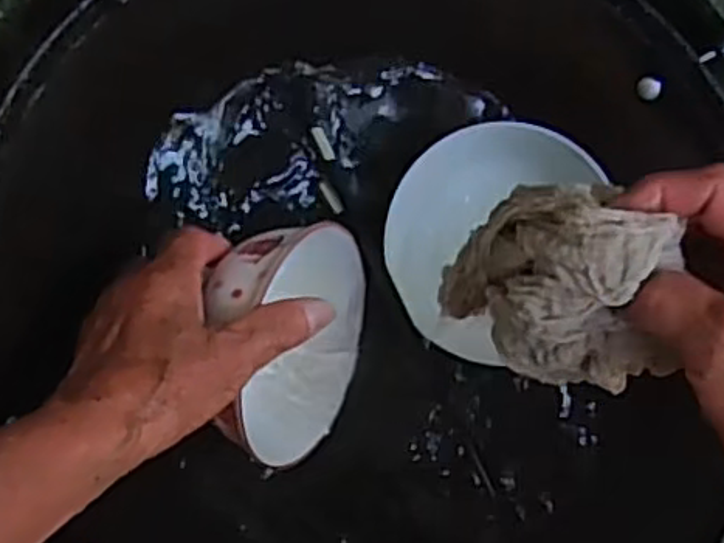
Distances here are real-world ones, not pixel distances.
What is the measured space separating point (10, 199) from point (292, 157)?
0.158 m

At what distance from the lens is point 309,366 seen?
526 mm

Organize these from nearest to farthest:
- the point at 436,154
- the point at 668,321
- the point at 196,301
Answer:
the point at 668,321 < the point at 196,301 < the point at 436,154

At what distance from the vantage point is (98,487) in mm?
355

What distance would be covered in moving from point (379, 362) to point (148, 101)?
0.620 ft

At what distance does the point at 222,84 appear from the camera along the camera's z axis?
503 millimetres

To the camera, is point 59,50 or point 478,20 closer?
point 59,50

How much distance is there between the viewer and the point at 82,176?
46.1 cm

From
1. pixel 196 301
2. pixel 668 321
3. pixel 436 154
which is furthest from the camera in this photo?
pixel 436 154

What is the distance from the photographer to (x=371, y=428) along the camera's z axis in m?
0.517

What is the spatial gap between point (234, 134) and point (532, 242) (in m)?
0.215

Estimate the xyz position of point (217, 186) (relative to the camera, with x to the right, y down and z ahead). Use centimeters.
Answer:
(-7.9, -4.6, 51.3)

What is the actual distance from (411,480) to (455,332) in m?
0.088

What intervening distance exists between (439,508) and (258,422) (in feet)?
0.362

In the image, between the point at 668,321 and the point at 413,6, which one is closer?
the point at 668,321

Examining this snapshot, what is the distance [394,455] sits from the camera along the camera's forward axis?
1.690 feet

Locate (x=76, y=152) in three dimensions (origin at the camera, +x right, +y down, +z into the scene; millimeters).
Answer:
(-139, -57, 454)

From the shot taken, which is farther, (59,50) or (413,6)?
(413,6)

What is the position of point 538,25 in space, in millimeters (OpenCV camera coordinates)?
(92, -128, 491)

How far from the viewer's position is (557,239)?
348 mm

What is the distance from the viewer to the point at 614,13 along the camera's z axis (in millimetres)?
472

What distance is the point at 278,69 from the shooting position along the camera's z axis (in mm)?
511

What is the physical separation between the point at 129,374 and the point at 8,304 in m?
0.098
